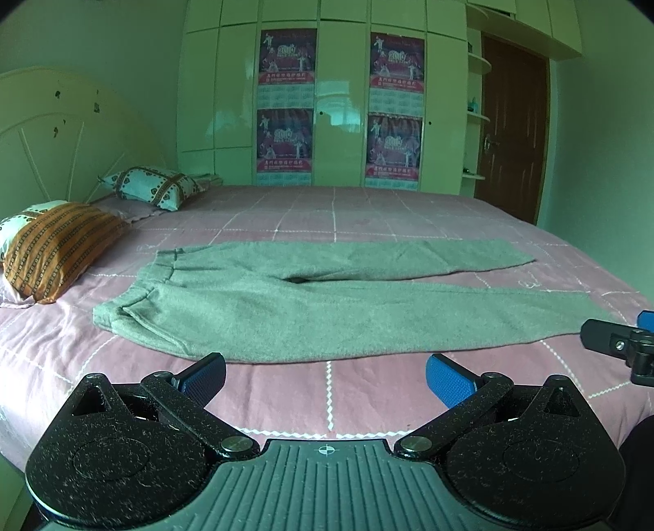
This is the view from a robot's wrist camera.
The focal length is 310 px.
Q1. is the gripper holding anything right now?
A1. No, it's empty.

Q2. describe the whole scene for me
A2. A bedroom with a large bed in the middle, covered by a pink bedspread with a pair of green pants laid flat on it. Patterned pillows sit on the left near a pale headboard, and glossy green cupboards with four calendar-style posters line the back wall. A brown door is on the right, and the black gripper with blue pads is in the foreground.

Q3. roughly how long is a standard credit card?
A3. About 8.6 cm

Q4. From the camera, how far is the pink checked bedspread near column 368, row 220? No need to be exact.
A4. Approx. 901 mm

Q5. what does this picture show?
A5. A robot gripper facing a bed with green sweatpants spread out on a pink bedspread.

